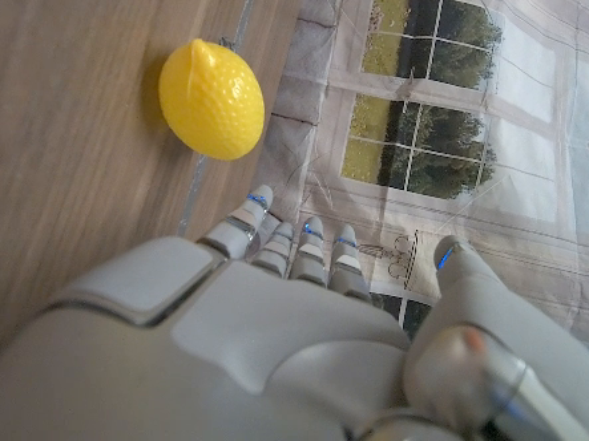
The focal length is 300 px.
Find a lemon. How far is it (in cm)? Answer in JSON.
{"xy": [210, 98], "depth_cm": 15.6}
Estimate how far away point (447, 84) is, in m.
0.53
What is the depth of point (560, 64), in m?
0.60
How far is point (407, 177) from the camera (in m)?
0.54
